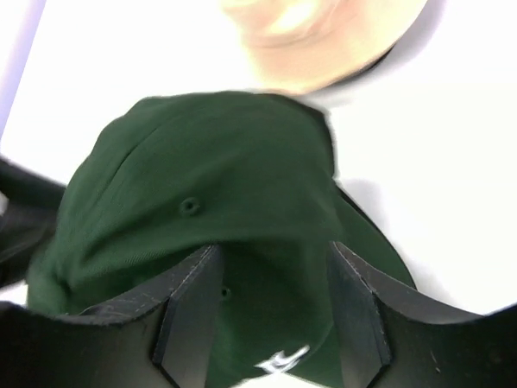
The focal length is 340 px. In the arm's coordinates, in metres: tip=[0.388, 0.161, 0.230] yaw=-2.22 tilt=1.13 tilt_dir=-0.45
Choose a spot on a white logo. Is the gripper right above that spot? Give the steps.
White logo: pixel (279, 364)
Going straight down, the gripper lands at: (267, 242)
Error right in the picture ~ -0.005 m, ignoring height (the point only appears right of the landing spot because of the viewpoint)
Error up in the picture ~ -0.056 m
Picture right, in the arm's axes = (cos(yaw), sin(yaw)) = (cos(-2.22), sin(-2.22)) = (-0.605, -0.797)
Picture up, in the arm's axes = (-sin(yaw), cos(yaw)) = (0.797, -0.605)
Move = error right * picture right + error up * picture up = -0.005 * (-0.605, -0.797) + (-0.056) * (0.797, -0.605) = (-0.042, 0.038) m
Target = tip + move = (0.388, 0.161) + (-0.042, 0.038) = (0.346, 0.199) m
Distance to move = sqrt((-0.042)**2 + 0.038**2) = 0.057 m
Lined up (within 0.02 m)? 0.057 >= 0.02, so no
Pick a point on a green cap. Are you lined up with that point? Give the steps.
Green cap: pixel (229, 169)
Going straight down, the gripper lands at: (267, 242)
Error right in the picture ~ -0.013 m
Error up in the picture ~ 0.032 m
Picture right, in the arm's axes = (cos(yaw), sin(yaw)) = (cos(-2.22), sin(-2.22)) = (-0.605, -0.797)
Picture up, in the arm's axes = (-sin(yaw), cos(yaw)) = (0.797, -0.605)
Move = error right * picture right + error up * picture up = -0.013 * (-0.605, -0.797) + 0.032 * (0.797, -0.605) = (0.033, -0.009) m
Target = tip + move = (0.388, 0.161) + (0.033, -0.009) = (0.421, 0.152) m
Distance to move = sqrt(0.033**2 + (-0.009)**2) = 0.034 m
Lined up (within 0.02 m)? 0.034 >= 0.02, so no
